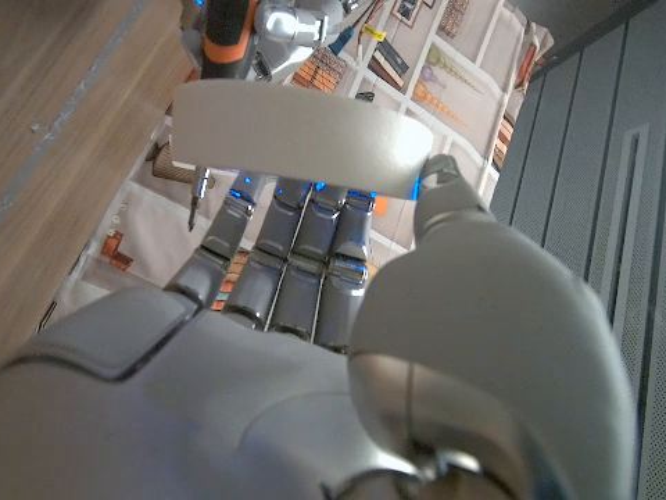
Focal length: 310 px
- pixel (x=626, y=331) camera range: 46.1 inches.
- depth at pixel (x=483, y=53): 38.9 inches.
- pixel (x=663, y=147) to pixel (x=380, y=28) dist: 51.5 inches.
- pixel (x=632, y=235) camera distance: 51.5 inches.
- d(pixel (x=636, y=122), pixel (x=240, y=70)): 77.0 inches.
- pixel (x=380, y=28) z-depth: 33.4 inches.
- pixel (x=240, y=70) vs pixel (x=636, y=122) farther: Pixel (x=636, y=122).
